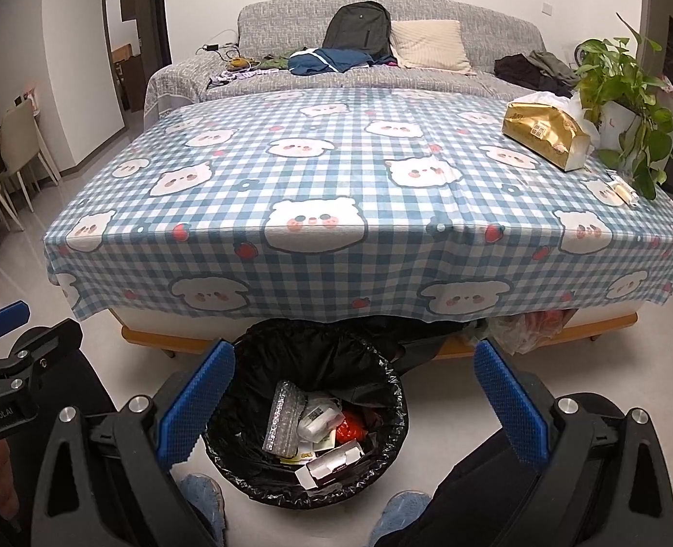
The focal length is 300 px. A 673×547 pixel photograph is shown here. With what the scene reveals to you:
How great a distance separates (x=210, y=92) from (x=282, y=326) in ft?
3.808

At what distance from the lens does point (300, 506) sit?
0.891ft

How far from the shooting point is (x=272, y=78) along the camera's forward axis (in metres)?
1.077

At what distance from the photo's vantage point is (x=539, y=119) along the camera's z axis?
388 millimetres

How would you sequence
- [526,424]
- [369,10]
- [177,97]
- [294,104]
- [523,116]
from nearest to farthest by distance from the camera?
[526,424] → [523,116] → [294,104] → [177,97] → [369,10]

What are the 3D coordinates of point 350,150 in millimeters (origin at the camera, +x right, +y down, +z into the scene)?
(18, -178, 406)

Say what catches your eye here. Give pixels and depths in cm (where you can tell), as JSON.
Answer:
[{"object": "potted plant", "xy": [626, 90]}, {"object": "checked tablecloth", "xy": [350, 177], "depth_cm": 35.1}, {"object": "gold tissue pack", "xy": [546, 136], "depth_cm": 38.0}, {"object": "small carton", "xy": [330, 465], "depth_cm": 38.7}, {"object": "crumpled clear plastic bottle", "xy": [282, 417]}]

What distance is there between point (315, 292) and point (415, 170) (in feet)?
0.662

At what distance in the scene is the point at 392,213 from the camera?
300 millimetres

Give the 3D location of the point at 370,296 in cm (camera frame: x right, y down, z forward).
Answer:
(4.2, 2.9, 36.7)

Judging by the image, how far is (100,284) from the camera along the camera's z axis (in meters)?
0.382

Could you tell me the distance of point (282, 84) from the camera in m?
1.045

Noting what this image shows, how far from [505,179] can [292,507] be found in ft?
1.653

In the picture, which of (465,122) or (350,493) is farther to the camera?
(465,122)

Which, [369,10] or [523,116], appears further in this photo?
[369,10]

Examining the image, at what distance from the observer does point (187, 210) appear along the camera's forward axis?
324 millimetres

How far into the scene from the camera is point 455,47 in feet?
3.866

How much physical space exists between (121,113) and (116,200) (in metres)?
3.033
